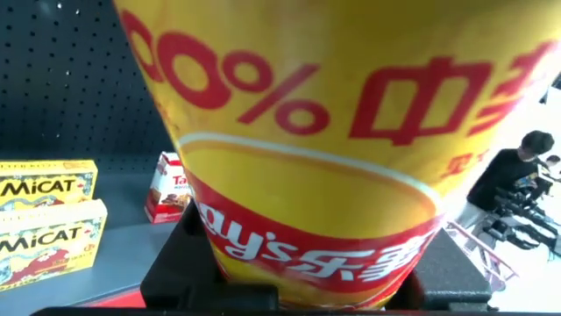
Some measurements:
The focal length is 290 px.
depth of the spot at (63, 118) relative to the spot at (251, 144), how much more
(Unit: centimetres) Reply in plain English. Just about 45.2 cm.
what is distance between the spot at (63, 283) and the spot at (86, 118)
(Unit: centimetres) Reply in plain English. They're about 27.7 cm apart.
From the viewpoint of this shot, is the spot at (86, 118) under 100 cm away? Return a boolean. True
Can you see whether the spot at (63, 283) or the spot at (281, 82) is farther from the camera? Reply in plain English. The spot at (63, 283), by depth.
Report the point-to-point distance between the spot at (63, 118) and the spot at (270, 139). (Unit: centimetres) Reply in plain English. It comes to 58.5 cm.
